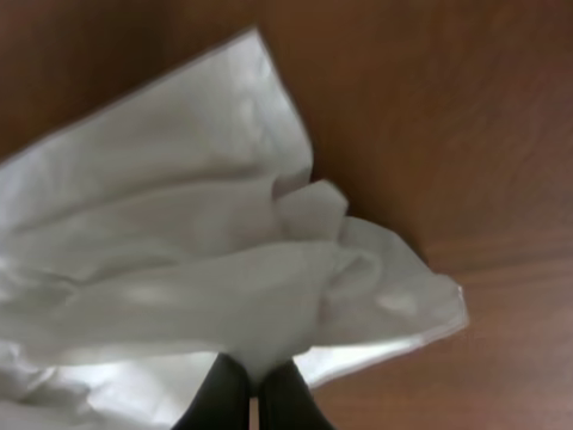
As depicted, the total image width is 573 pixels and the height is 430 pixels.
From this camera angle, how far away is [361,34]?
0.742 feet

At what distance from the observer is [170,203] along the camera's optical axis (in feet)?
0.884

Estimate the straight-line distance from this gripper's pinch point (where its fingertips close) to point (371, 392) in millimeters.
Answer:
186

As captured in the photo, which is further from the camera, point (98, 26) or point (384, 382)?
point (98, 26)

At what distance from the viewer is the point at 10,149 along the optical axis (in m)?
0.344

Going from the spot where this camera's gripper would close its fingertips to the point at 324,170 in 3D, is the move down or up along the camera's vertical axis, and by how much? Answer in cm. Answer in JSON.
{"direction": "up", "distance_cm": 6.2}

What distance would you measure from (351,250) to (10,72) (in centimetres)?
34.5

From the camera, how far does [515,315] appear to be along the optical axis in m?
0.218

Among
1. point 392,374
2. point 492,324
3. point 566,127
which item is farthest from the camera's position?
point 392,374

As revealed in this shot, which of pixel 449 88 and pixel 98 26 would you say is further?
pixel 98 26

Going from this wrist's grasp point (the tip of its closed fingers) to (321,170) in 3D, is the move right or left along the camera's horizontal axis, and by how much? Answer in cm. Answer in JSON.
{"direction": "right", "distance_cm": 3.0}

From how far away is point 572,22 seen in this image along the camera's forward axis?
19.4 centimetres

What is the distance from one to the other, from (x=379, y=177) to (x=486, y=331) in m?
0.104

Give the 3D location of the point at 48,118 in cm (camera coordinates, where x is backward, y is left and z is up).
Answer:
(-32.2, 21.0, 8.5)

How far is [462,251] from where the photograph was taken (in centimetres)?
22.3

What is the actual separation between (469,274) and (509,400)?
74 mm

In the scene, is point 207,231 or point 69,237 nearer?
point 207,231

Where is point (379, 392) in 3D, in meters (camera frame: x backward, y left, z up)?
(-0.249, -0.058, -0.112)

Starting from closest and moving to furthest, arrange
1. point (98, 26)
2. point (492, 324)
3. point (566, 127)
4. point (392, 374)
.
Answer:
point (566, 127), point (492, 324), point (392, 374), point (98, 26)

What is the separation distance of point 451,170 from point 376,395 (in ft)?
0.480

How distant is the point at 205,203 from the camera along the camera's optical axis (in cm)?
26.1

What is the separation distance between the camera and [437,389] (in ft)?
0.777

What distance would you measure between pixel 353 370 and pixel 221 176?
153mm

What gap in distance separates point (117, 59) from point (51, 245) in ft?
0.527

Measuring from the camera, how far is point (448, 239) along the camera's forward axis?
0.737ft

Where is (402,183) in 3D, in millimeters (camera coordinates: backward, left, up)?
(-229, -66, 18)

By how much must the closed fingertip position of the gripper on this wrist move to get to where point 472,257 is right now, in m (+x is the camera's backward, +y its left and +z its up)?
(-0.127, -0.110, 0.011)
